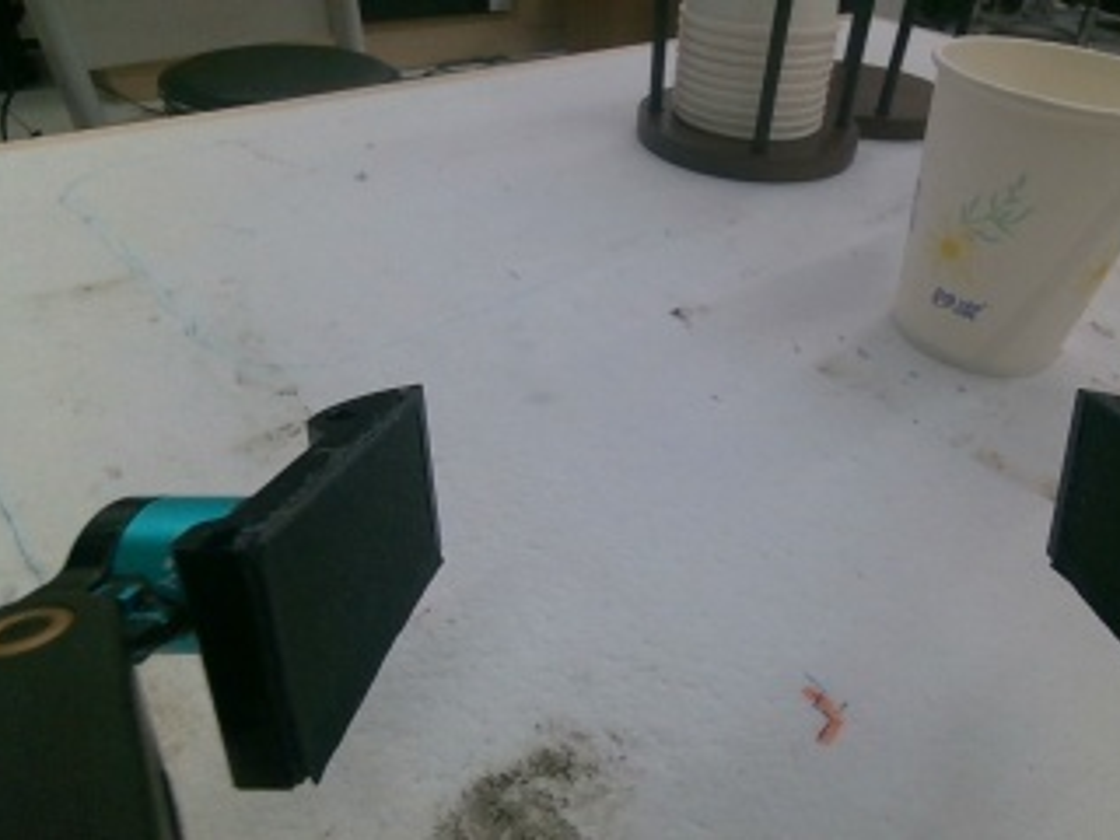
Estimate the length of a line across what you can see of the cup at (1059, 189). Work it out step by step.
Real span ≈ 9.6 cm
Opposite edges: (1029, 373), (1082, 52)
Apparent span = √((1082 - 1029)² + (373 - 52)²) = 325 px
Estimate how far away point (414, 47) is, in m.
2.296
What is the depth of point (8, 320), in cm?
20.8
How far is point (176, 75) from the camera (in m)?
0.987
